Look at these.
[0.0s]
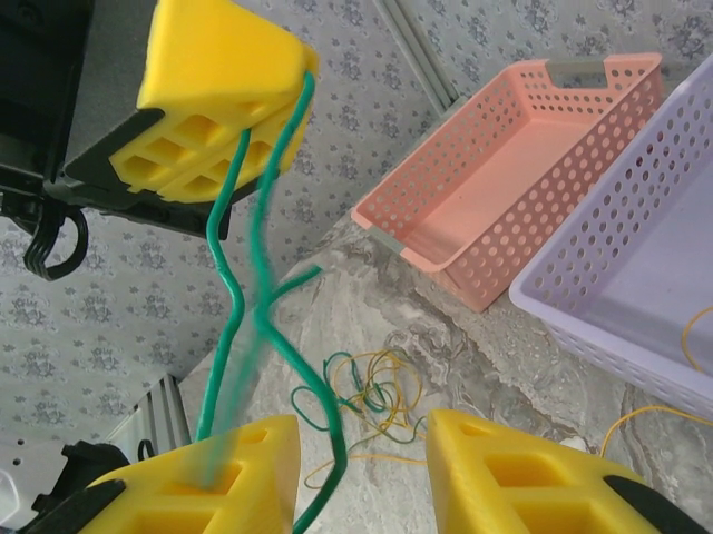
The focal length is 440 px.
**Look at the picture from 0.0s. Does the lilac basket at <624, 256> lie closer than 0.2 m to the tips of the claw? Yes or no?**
no

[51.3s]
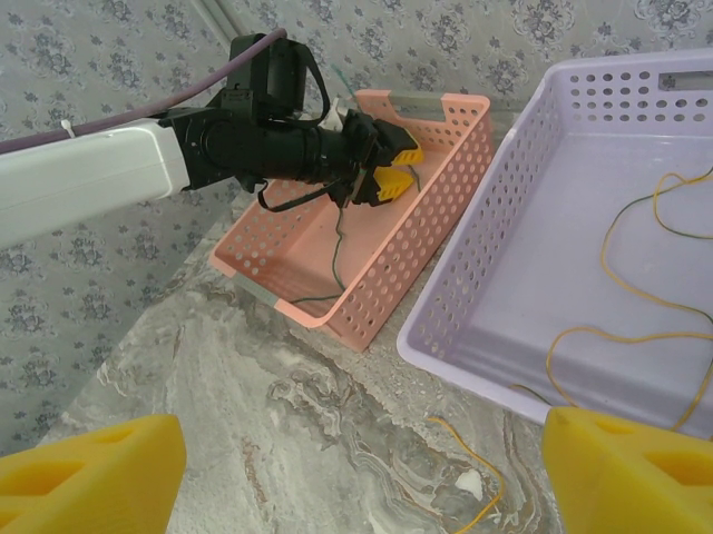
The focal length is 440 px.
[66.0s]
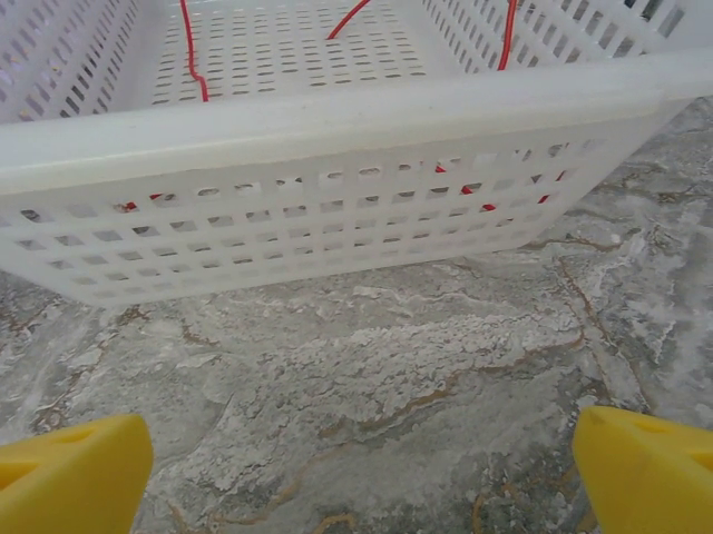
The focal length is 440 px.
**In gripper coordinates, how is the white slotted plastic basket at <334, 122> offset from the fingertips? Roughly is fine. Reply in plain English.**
About 0.01 m to the left, 0.06 m up and 0.01 m forward.

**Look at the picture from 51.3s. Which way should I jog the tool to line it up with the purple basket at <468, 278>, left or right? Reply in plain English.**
right

